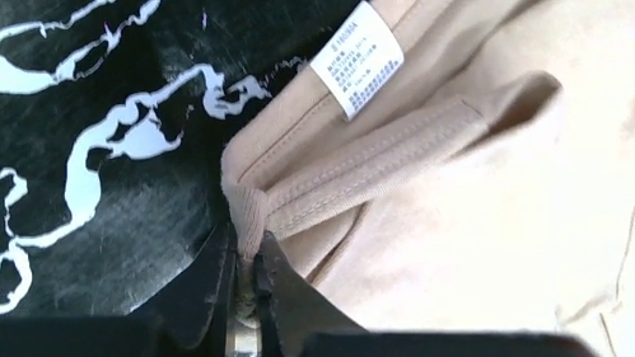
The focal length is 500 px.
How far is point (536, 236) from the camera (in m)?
0.23
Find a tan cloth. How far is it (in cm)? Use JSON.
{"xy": [485, 198], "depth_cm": 21.2}
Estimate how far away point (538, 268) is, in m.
0.25
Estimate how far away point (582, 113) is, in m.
0.21
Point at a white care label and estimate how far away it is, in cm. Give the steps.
Position in the image: (363, 55)
Edge pixels: (329, 90), (387, 27)
Apparent size = √((387 − 329)² + (90 − 27)²) = 86 px
Real size ≈ 2.9 cm
Depth = focal length × real size ÷ apparent size = 500 × 2.9 ÷ 86 = 16.9 cm
